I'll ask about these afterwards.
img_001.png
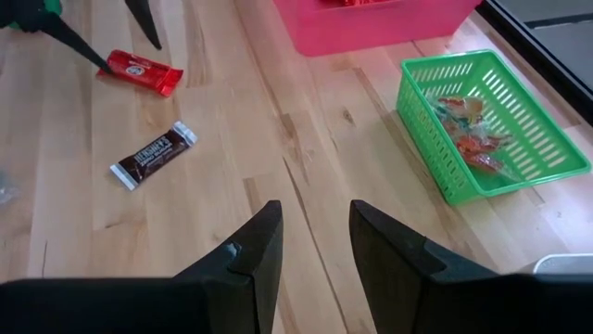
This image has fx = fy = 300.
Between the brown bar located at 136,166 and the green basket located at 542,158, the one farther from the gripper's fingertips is the green basket.
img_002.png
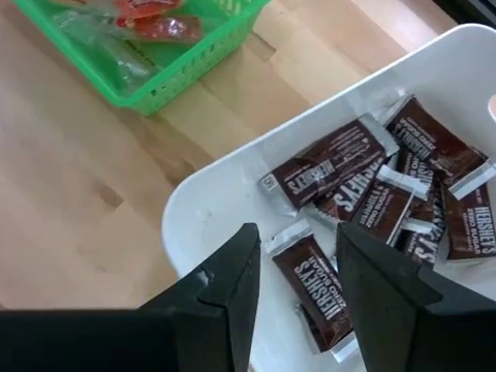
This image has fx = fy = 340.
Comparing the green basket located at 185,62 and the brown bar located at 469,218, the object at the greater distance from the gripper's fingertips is the brown bar.
